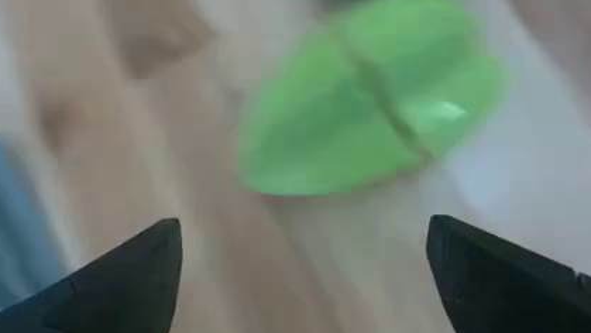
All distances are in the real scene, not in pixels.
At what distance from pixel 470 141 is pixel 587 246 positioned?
1.77 inches

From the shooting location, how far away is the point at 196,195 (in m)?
0.163

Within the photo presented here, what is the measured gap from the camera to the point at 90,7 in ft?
0.598

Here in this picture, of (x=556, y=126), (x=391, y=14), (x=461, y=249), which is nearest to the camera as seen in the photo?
(x=461, y=249)

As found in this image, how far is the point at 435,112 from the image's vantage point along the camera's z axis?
0.394 ft

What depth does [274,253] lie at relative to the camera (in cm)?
15.6

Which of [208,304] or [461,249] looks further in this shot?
[208,304]

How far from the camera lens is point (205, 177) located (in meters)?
0.164

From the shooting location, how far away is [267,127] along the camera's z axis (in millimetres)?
136

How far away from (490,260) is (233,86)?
11.1 cm

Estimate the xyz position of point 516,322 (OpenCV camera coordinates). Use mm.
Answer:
(36, 26, 78)

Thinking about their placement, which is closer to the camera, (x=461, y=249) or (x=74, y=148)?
(x=461, y=249)

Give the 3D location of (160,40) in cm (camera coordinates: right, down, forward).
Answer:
(-5.3, -4.9, 17.5)

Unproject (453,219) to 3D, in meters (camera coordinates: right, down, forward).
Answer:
(0.035, 0.012, 0.105)

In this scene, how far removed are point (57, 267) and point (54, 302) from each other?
118 millimetres

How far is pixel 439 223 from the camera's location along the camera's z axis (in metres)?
0.105

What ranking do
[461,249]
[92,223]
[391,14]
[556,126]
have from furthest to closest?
1. [92,223]
2. [556,126]
3. [391,14]
4. [461,249]

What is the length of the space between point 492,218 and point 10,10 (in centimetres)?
20.8

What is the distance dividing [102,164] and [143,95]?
0.101ft

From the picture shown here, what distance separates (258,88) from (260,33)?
0.070 feet

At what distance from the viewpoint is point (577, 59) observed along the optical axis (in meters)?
0.150

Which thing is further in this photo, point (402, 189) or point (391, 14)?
point (402, 189)

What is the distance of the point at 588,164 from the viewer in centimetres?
14.5
